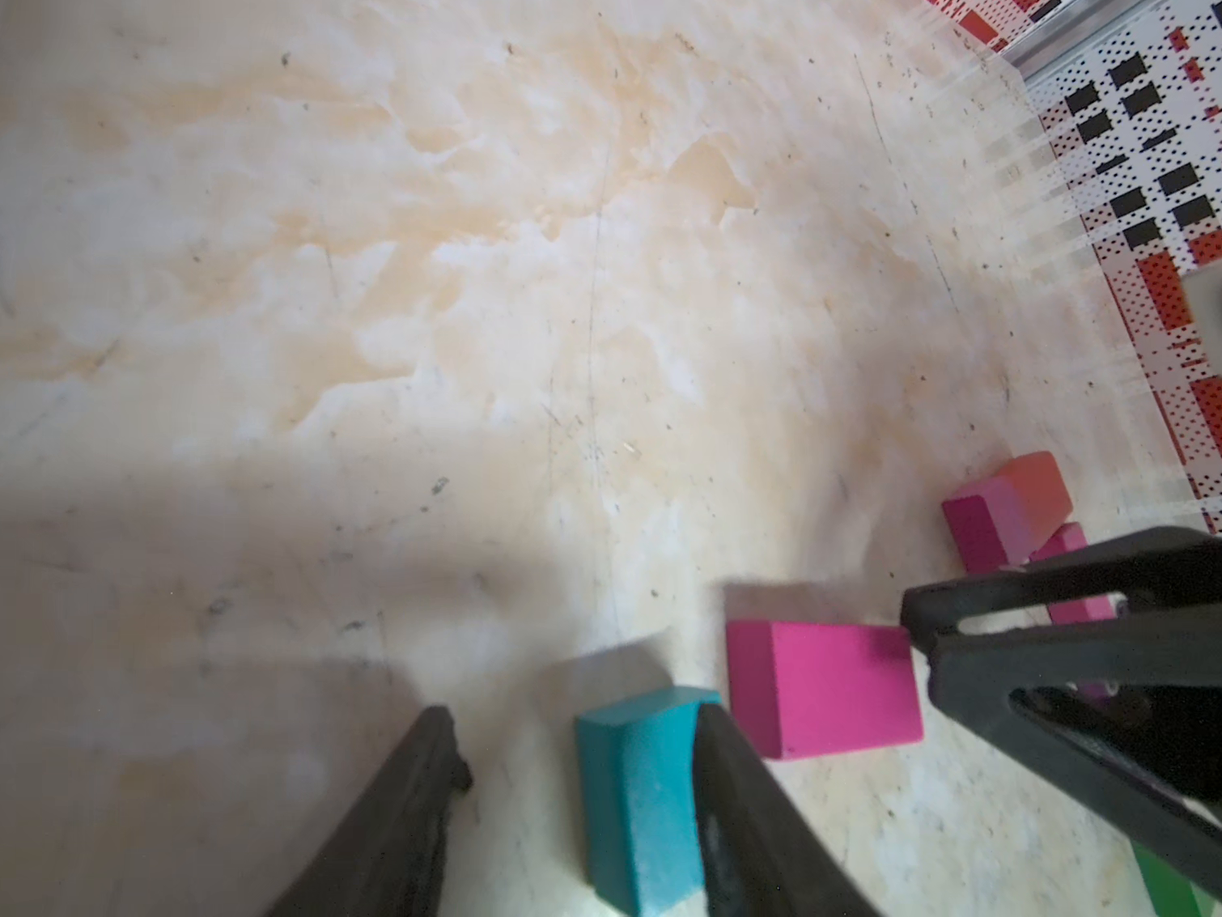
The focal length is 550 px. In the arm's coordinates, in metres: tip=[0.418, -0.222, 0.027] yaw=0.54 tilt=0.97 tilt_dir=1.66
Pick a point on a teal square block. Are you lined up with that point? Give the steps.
Teal square block: pixel (632, 795)
Spot straight below the gripper: (524, 724)
Error right in the picture ≈ 0.016 m
Error up in the picture ≈ -0.011 m
Picture right, in the arm's axes = (cos(yaw), sin(yaw)) = (cos(0.54), sin(0.54)) = (0.858, 0.514)
Picture up, in the arm's axes = (-sin(yaw), cos(yaw)) = (-0.514, 0.858)
Move = error right × picture right + error up × picture up = 0.016 × (0.858, 0.514) + (-0.011) × (-0.514, 0.858) = (0.019, -0.001) m
Target = tip + move = (0.418, -0.222) + (0.019, -0.001) = (0.437, -0.223) m
Length of the move = √(0.019² + (-0.001)²) = 0.019 m
Lined up (within 0.02 m)? 0.019 < 0.02, so yes
